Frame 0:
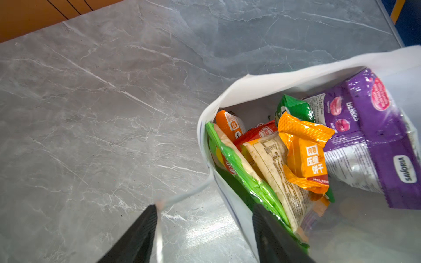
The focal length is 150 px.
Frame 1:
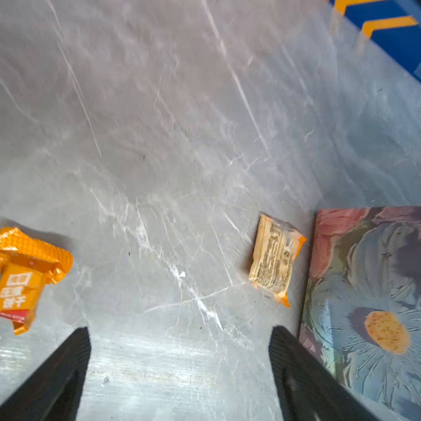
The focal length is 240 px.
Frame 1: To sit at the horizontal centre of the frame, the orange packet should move right.
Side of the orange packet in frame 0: right.
